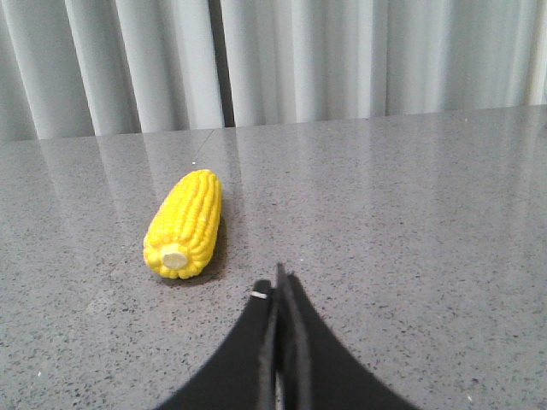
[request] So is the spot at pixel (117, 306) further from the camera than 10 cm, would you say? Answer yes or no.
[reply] yes
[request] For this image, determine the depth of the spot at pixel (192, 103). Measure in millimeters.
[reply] 768 mm
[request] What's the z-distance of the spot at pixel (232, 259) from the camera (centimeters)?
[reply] 33.6 cm
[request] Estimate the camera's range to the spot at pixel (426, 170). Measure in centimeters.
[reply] 48.4 cm
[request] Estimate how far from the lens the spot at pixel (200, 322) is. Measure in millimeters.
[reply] 267 mm
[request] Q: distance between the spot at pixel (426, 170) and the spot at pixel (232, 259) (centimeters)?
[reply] 26.8 cm
